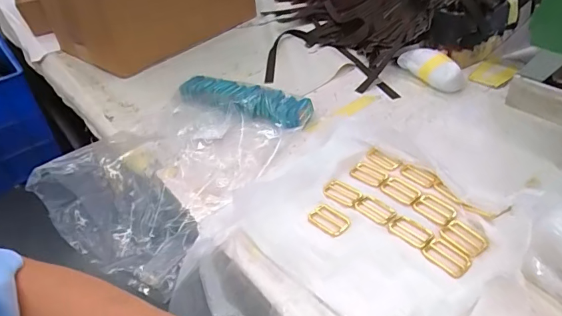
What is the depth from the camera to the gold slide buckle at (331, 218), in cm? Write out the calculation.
Edge pixels: (313, 210), (345, 231)
Actual size parallel to the image plane ≈ 4.4 cm
Size in the image = √((345 − 313)² + (231 − 210)²) = 38 px
Focal length ≈ 430 px
Distance = focal length × actual size ÷ size in the image = 430 × 4.4 ÷ 38 = 49.8 cm
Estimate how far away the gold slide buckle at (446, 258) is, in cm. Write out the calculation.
Edge pixels: (428, 244), (466, 271)
Actual size parallel to the image plane ≈ 4.8 cm
Size in the image = √((466 − 428)² + (271 − 244)²) = 47 px
Distance = focal length × actual size ÷ size in the image = 430 × 4.8 ÷ 47 = 43.9 cm
